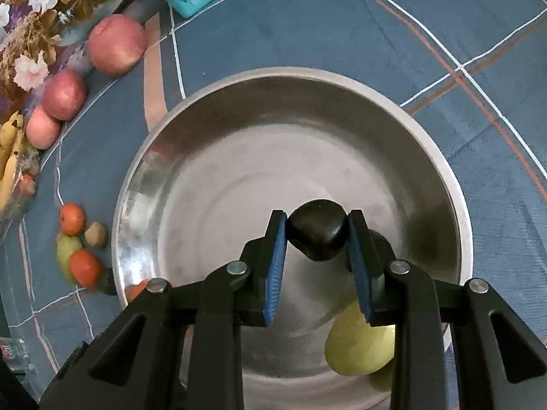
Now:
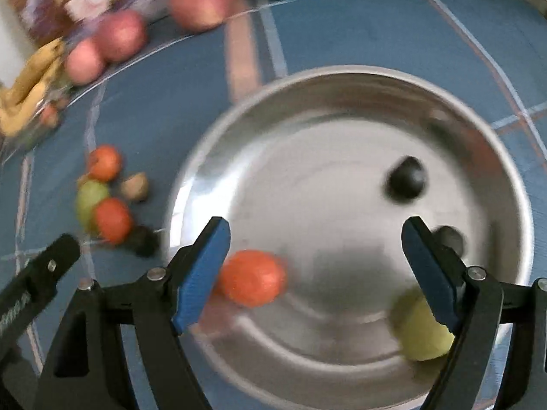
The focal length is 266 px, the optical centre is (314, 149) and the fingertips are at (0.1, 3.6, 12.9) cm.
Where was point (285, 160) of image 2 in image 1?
[199, 186]
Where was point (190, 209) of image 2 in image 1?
[127, 249]
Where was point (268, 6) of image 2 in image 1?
[175, 30]
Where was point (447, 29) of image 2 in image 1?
out of view
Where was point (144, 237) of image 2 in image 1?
[108, 278]
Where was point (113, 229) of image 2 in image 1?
[86, 276]
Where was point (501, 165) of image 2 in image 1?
[415, 143]
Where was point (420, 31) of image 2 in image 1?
[323, 9]
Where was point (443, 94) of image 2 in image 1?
[338, 79]
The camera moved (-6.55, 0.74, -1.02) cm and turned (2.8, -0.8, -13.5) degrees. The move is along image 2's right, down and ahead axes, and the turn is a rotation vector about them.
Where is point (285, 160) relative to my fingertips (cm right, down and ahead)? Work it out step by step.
Match in image 1: (199, 186)
Lens distortion: too large to triangulate
Estimated depth ≈ 19.1 cm
Right of the camera = (x - centre x) · depth / focal length = (285 - 314) · 19.1 / 266 = -2.1 cm
Down from the camera = (y - centre y) · depth / focal length = (160 - 149) · 19.1 / 266 = 0.8 cm
Offset = (right, down, depth) - fingertips = (-2.1, 0.8, 19.1) - (0.1, 3.6, 12.9) = (-2.2, -2.8, 6.2) cm
If I closed now, would that point be between the fingertips? no
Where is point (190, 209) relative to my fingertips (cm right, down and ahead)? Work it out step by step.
Match in image 1: (127, 249)
Lens distortion: too large to triangulate
Estimated depth ≈ 15.9 cm
Right of the camera ≈ -8.2 cm
Down from the camera ≈ 4.0 cm
Offset = (right, down, depth) - fingertips = (-8.2, 4.0, 15.9) - (0.1, 3.6, 12.9) = (-8.3, 0.4, 3.0) cm
If I closed now, would that point be between the fingertips? no
